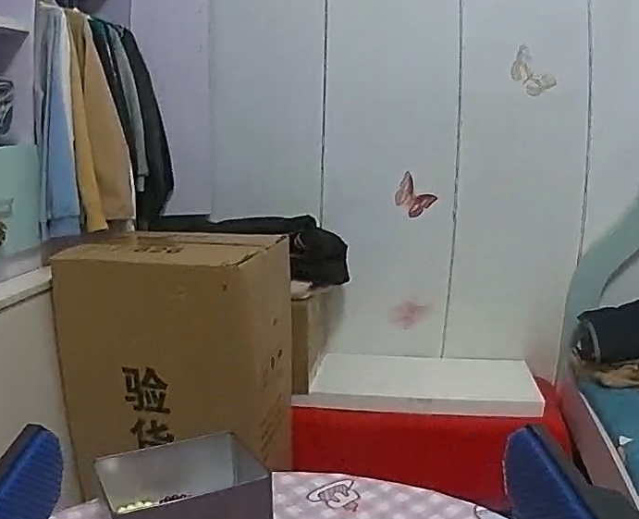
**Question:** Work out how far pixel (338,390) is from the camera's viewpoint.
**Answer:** Roughly 1.500m

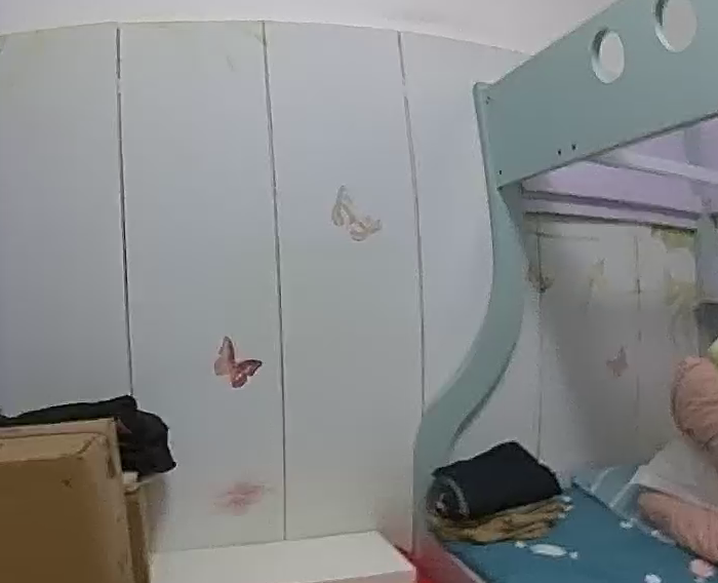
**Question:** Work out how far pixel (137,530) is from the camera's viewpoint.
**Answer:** Roughly 1.223m

